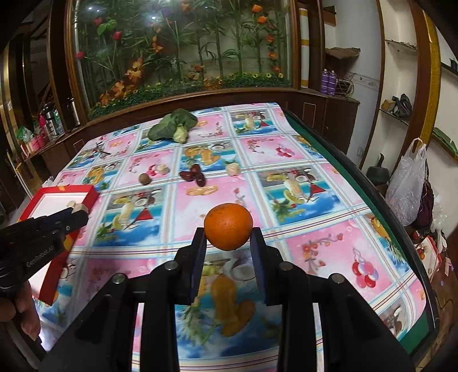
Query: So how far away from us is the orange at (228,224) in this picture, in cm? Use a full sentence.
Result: By my estimate, the orange at (228,224) is 10.9 centimetres from the camera.
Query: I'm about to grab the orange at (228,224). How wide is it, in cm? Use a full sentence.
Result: To grasp the orange at (228,224), the gripper must open about 3.2 centimetres.
